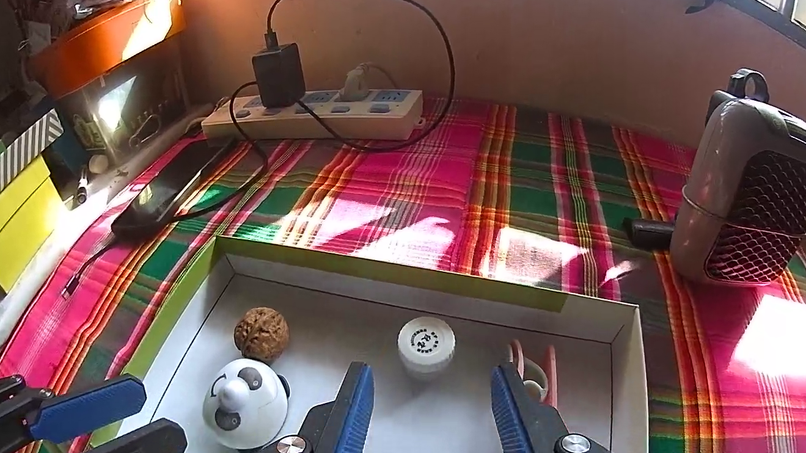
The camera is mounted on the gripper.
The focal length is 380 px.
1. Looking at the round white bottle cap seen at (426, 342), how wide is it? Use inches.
1.0 inches
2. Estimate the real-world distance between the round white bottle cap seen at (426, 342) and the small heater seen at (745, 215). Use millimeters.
202 millimeters
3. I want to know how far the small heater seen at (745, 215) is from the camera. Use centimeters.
16.3 centimeters
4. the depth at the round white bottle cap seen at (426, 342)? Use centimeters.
17.4 centimeters
